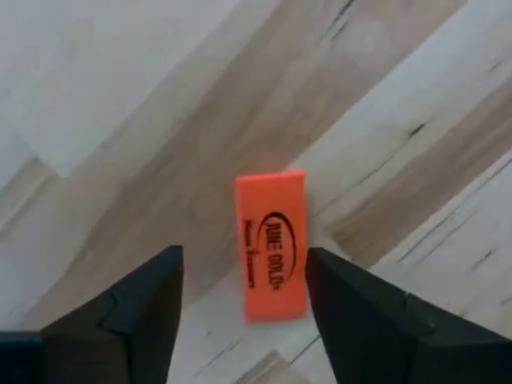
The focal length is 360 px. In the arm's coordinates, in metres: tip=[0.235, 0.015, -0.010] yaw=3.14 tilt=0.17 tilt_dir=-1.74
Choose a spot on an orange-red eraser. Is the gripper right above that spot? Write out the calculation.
Orange-red eraser: pixel (272, 246)
Where the gripper would land: (252, 264)
Offset right in the image ≈ 0.006 m
Offset up in the image ≈ 0.006 m
Image right, in the arm's axes = (cos(yaw), sin(yaw)) = (cos(3.14), sin(3.14)) = (-1.000, 0.002)
Image up, in the arm's axes = (-sin(yaw), cos(yaw)) = (-0.002, -1.000)
Move = offset right × image right + offset up × image up = 0.006 × (-1.000, 0.002) + 0.006 × (-0.002, -1.000) = (-0.006, -0.006) m
Goal = tip + move = (0.235, 0.015) + (-0.006, -0.006) = (0.229, 0.009) m
Length of the move = √((-0.006)² + (-0.006)²) = 0.008 m
Lined up (within 0.02 m)? 0.008 < 0.02, so yes
